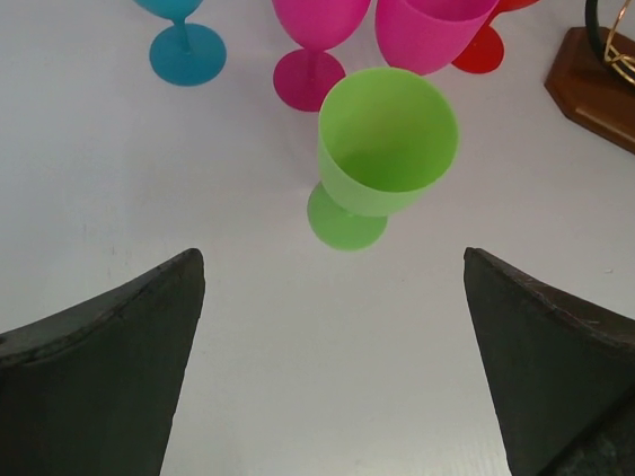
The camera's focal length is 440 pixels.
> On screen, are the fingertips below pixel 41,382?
No.
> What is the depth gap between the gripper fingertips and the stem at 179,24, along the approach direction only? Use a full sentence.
The axial distance from the jaws to the stem at 179,24 is 0.292 metres.
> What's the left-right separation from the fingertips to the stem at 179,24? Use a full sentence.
Lining my fingers up with the stem at 179,24 takes a sideways move of 0.138 metres to the left.
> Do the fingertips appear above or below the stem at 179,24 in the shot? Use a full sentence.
In the shot, the fingertips are below the stem at 179,24.
